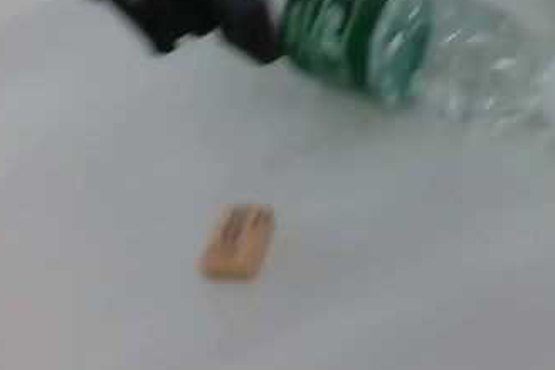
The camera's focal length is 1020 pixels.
Operator: Would sliding the tan eraser a little rightward in the image bring it nearer to the bottle at x=402, y=42?
Robot: yes
Operator: Sweeping your gaze from the left side of the picture, which of the bottle at x=402, y=42 or the tan eraser would you notice later?
Robot: the bottle
Operator: Were the photo printed and hung upside down on a wall, which of the tan eraser or the bottle at x=402, y=42 would be seen nearer the floor?
Robot: the bottle
